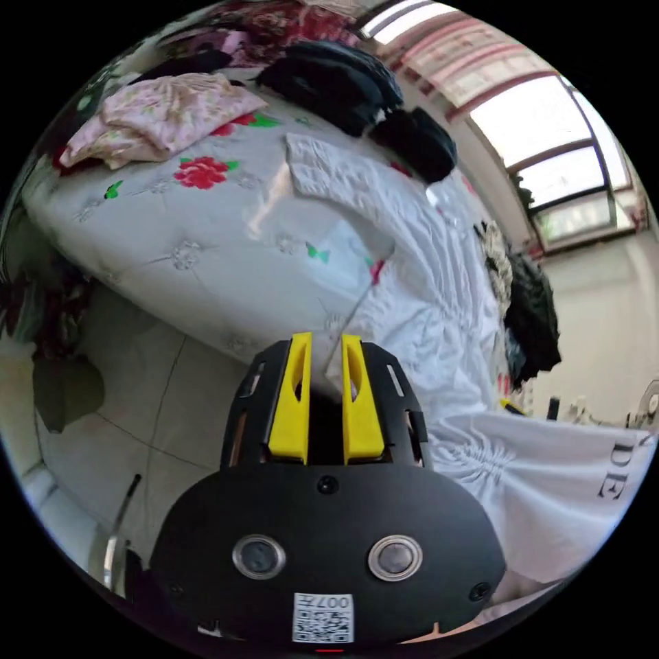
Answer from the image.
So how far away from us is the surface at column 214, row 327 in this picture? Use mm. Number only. 204
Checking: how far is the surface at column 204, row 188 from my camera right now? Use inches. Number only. 7.3
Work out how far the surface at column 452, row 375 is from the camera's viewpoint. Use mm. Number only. 406
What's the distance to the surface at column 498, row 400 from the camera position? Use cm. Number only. 64.9
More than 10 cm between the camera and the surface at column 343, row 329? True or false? True.
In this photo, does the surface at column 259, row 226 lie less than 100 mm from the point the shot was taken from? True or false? False.
